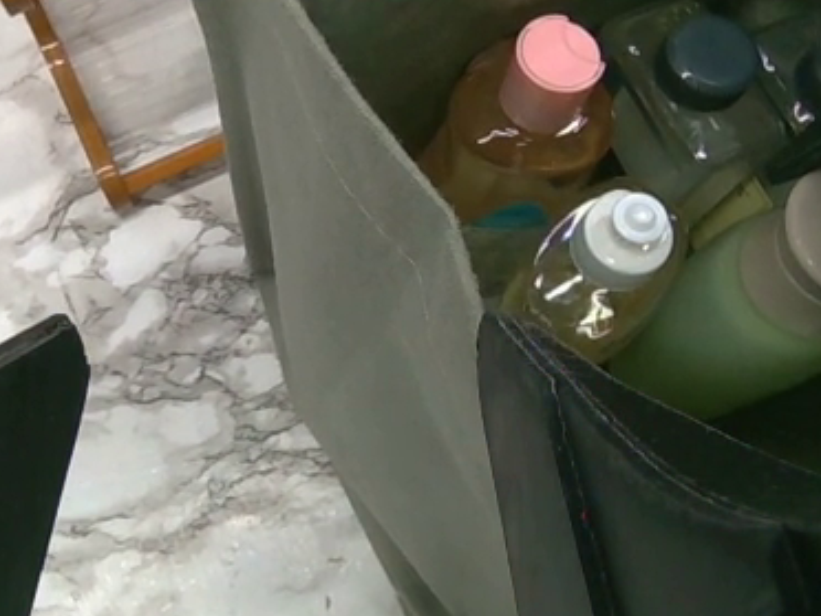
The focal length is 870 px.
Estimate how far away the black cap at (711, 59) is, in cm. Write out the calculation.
True size ≈ 3.6 cm
Edges: (672, 98), (741, 30)
Apparent size = √((741 − 672)² + (98 − 30)²) = 97 px
Distance from the camera = focal length × true size ÷ apparent size = 870 × 3.6 ÷ 97 = 32.3 cm
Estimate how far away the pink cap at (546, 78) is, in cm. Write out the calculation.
True size ≈ 3.9 cm
Edges: (518, 125), (578, 27)
Apparent size = √((578 − 518)² + (125 − 27)²) = 115 px
Distance from the camera = focal length × true size ÷ apparent size = 870 × 3.9 ÷ 115 = 29.5 cm
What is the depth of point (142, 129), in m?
0.509
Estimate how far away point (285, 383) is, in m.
0.439
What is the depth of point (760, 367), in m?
0.308
